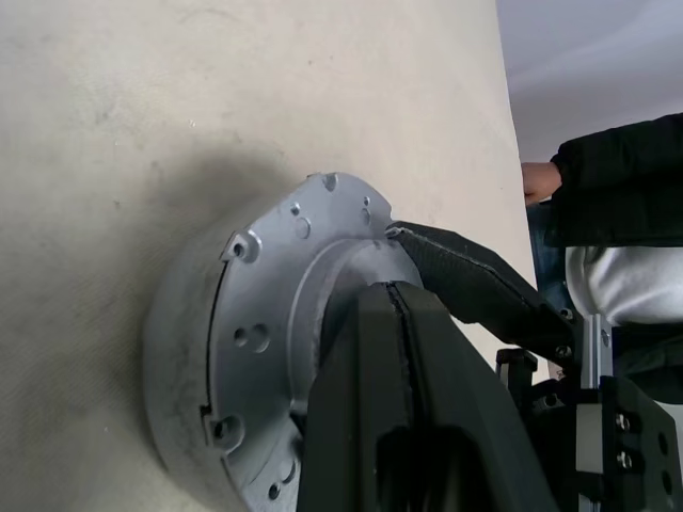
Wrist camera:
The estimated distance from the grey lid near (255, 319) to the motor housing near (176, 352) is 19 mm.
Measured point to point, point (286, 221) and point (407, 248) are 48 mm apart.
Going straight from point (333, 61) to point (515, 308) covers 139 mm.
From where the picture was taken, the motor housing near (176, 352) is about 89 mm away.
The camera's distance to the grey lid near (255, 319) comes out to 88 mm.
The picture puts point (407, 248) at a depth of 132 mm.
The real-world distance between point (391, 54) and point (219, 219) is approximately 186 mm.
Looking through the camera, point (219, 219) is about 120 mm away.
